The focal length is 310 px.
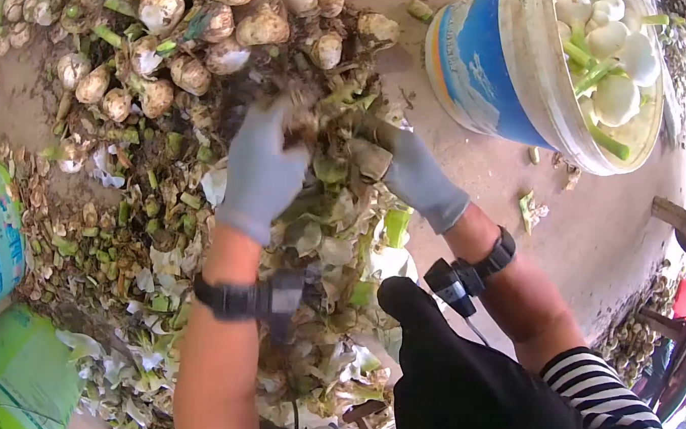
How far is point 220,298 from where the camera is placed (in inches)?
9.76

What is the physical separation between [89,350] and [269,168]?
0.538m

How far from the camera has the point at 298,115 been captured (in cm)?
29.4

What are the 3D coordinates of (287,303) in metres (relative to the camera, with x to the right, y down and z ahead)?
(-0.052, 0.083, 0.280)

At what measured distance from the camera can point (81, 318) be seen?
0.414m

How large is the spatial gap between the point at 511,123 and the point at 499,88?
49mm

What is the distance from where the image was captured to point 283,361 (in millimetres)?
375

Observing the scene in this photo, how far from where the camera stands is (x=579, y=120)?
182 mm

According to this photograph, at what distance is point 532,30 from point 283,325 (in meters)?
0.412

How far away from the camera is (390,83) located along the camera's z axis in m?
0.403

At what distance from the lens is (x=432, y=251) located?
1.635ft

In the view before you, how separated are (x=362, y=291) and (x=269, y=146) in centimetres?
23.7

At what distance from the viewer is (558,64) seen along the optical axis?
0.549 feet

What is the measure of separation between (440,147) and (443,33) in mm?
176

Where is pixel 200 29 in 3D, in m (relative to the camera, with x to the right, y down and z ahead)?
(-0.139, -0.180, 0.240)

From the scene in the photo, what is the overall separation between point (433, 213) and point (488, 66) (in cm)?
16.0

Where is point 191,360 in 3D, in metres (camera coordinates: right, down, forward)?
(-0.138, 0.135, 0.237)

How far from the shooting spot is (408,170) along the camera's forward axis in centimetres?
28.3
